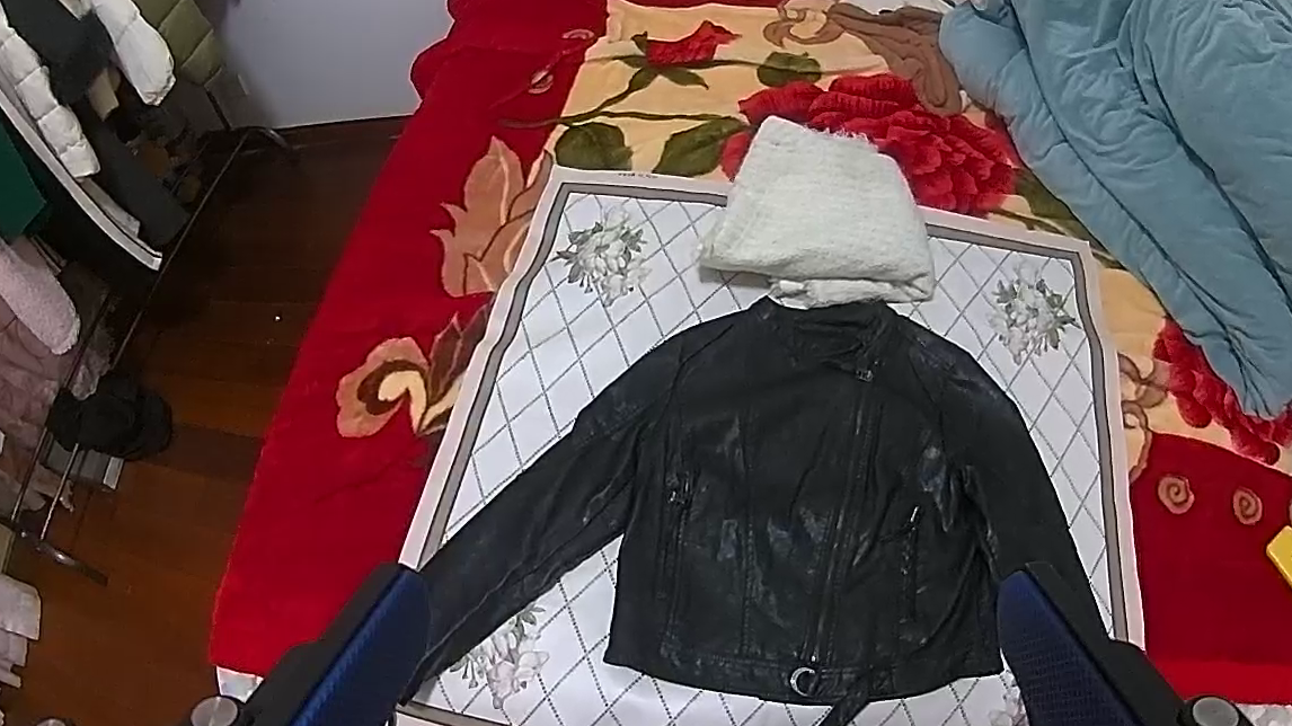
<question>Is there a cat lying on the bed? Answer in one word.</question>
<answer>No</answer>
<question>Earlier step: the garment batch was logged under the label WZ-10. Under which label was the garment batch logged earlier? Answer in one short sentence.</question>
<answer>The garment batch was logged under the label WZ-10.</answer>
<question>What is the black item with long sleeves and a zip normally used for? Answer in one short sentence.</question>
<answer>It is worn on the upper body for warmth and style.</answer>
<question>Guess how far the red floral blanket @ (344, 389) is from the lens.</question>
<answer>about 85.2 centimetres</answer>
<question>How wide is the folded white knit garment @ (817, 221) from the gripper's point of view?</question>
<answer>about 29.2 centimetres</answer>
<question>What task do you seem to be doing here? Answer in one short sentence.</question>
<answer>I seem to be folding clothes on the bed.</answer>
